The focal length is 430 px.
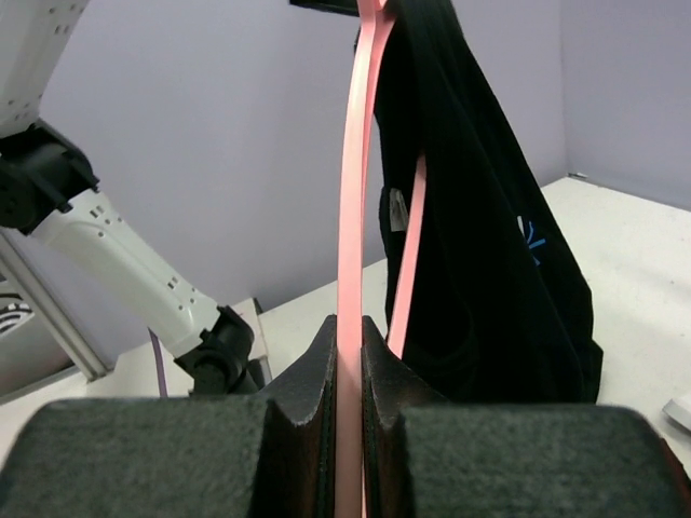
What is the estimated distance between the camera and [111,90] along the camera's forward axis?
62.0 centimetres

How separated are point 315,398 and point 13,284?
0.777m

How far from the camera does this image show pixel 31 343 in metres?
0.803

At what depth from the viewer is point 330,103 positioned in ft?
2.392

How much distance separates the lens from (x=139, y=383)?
69.3 centimetres

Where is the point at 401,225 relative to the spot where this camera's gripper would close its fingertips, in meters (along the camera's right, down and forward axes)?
(0.027, -0.040, 0.083)

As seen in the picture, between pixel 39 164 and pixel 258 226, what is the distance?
41.6 centimetres

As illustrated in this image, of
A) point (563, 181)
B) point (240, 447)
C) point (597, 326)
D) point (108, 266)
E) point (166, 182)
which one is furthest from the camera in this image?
point (563, 181)

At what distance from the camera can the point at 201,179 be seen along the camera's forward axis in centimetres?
71.2

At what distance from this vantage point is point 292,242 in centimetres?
80.6

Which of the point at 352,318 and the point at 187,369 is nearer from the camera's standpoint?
the point at 352,318

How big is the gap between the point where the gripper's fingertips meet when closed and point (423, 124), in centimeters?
11.4

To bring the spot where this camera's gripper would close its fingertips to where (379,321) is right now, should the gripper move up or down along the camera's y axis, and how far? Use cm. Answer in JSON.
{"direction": "down", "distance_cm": 6.9}

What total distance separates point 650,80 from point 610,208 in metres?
0.214

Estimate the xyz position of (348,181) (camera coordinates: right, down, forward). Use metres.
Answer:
(-0.002, -0.027, 0.138)

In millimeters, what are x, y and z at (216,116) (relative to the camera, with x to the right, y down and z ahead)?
(-221, -241, 680)

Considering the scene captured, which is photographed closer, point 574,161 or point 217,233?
point 217,233

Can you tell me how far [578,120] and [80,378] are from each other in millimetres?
1089

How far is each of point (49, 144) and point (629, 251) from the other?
74.5cm

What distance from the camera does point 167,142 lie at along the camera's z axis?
673mm

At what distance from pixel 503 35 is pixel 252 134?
502 mm

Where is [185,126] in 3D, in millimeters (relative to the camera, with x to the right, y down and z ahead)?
(-269, -221, 672)

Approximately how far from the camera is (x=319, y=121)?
73.6 cm

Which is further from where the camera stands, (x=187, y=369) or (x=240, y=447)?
(x=187, y=369)

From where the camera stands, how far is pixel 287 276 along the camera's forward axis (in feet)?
2.729

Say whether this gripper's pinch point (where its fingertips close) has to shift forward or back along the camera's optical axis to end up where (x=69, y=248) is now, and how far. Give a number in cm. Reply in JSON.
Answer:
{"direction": "forward", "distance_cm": 25.5}

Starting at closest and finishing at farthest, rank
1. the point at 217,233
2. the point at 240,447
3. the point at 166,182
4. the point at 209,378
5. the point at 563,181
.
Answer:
1. the point at 240,447
2. the point at 209,378
3. the point at 166,182
4. the point at 217,233
5. the point at 563,181
